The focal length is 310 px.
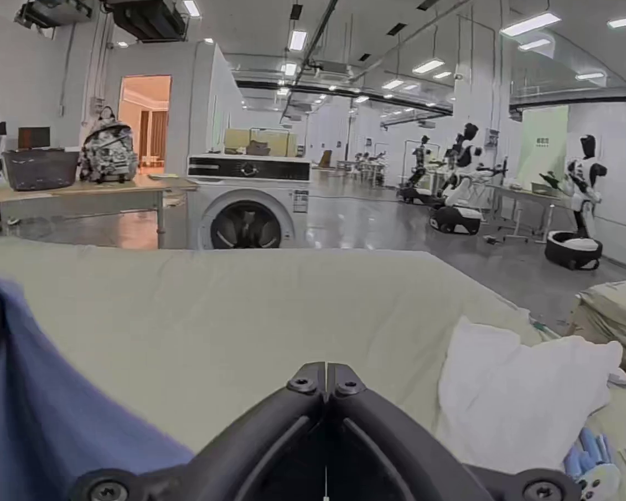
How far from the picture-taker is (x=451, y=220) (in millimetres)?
3959

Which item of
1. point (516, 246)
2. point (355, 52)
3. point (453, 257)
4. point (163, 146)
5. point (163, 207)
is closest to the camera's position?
point (163, 207)

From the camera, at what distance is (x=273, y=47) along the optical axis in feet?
22.736

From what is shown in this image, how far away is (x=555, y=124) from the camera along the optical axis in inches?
139.31

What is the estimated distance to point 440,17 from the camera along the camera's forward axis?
5104 mm

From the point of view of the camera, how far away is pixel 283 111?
696.0 centimetres

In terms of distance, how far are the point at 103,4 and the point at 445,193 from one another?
6.794 m

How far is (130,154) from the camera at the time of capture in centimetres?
118.1

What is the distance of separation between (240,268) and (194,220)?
751mm

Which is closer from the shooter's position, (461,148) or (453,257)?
(453,257)

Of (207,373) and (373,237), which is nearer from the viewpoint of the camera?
(207,373)

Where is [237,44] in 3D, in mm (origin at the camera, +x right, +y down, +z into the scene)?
(-2007, -5239, 6792)

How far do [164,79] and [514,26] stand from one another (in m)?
6.621

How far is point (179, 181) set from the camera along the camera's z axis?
129.5cm

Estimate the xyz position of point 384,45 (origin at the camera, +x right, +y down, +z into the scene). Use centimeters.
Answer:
(186.9, -541.8, 701.3)

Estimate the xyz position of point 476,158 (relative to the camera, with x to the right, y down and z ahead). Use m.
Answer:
(2.213, -1.230, 3.763)

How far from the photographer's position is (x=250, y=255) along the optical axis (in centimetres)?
93.0

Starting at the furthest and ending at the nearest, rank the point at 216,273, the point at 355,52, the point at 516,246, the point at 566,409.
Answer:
the point at 355,52, the point at 516,246, the point at 216,273, the point at 566,409

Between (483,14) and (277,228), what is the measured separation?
7.101m

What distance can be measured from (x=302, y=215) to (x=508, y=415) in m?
1.293

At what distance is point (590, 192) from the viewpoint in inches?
98.16

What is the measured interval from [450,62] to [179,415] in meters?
8.221

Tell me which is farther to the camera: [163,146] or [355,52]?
[355,52]
